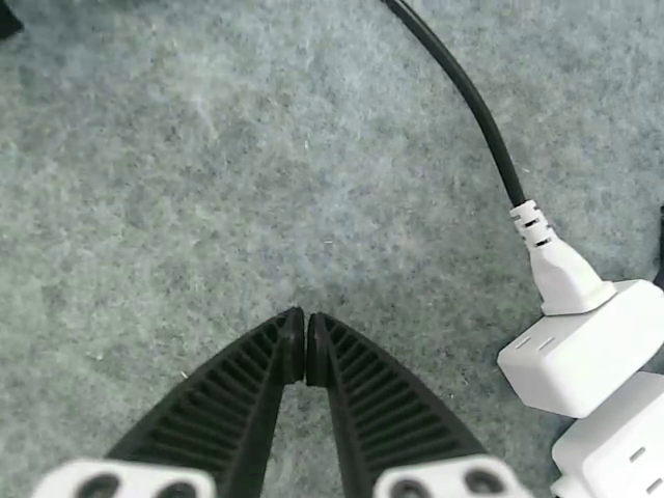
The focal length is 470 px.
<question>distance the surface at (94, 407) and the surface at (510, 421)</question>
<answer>13.3 cm</answer>
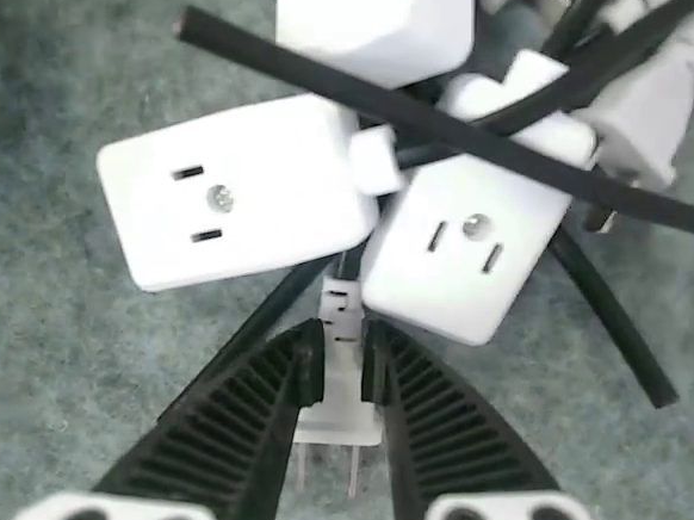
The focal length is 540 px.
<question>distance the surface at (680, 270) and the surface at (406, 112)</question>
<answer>8.8 cm</answer>
